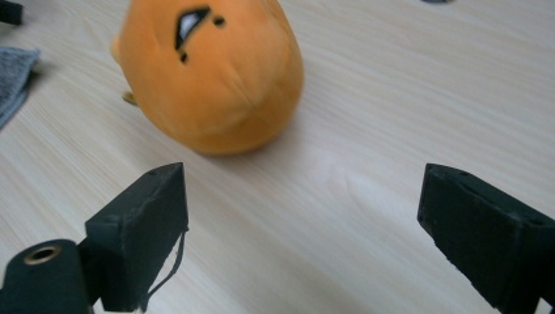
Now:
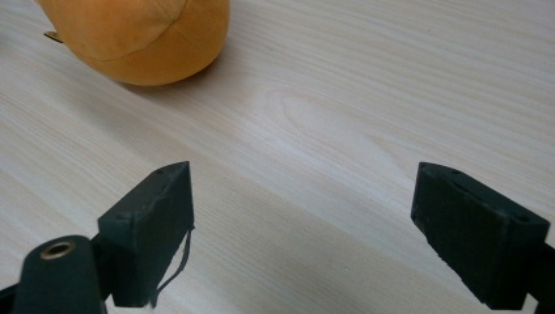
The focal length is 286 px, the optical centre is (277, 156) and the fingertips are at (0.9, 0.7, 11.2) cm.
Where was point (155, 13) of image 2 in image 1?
[239, 103]
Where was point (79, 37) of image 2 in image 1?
[159, 111]
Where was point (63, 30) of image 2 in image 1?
[142, 99]
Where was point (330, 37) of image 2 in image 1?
[396, 108]
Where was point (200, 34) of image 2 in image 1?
[276, 114]
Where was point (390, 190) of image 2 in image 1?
out of view
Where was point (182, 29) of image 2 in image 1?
[261, 113]
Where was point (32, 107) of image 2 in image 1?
[98, 158]
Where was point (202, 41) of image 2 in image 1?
[275, 119]
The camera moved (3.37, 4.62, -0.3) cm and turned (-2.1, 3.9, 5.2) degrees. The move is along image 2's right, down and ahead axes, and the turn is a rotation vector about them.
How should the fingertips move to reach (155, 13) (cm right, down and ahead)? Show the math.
Match in image 1: (239, 103)
Lens distortion: small
With the camera's turn undone = (239, 103) rotated by (2.1, -3.9, -5.2) degrees = (213, 96)
Disparity in y = 96 - 13 = 83 px
Pixels from centre = 96 - 156 = -60 px
Depth = (focal length * move down - pixels from centre * move ahead) / disparity = (286 * 4.62 - (-60) * (-0.3)) / 83 = (1321.32 - 18) / 83 = 1303.32 / 83 = 15.7 cm
Right of the camera ~ -6.8 cm
Down from the camera ~ -8.0 cm
Offset = (right, down, depth) - fingertips = (-6.8, -8.0, 15.7) - (0.9, 0.7, 11.2) = (-7.7, -8.7, 4.5) cm
If I closed now, would that point be between the fingertips? no
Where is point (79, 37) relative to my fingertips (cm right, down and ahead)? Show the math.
Match in image 1: (159, 111)
Lens distortion: small
With the camera's turn undone = (159, 111) rotated by (2.1, -3.9, -5.2) degrees = (130, 111)
Disparity in y = 111 - 37 = 74 px
Pixels from centre = 111 - 156 = -45 px
Depth = (focal length * move down - pixels from centre * move ahead) / disparity = (286 * 4.62 - (-45) * (-0.3)) / 74 = (1321.32 - 13.5) / 74 = 1307.82 / 74 = 17.7 cm
Right of the camera ~ -12.4 cm
Down from the camera ~ -7.5 cm
Offset = (right, down, depth) - fingertips = (-12.4, -7.5, 17.7) - (0.9, 0.7, 11.2) = (-13.3, -8.2, 6.5) cm
If I closed now, would that point be between the fingertips? no
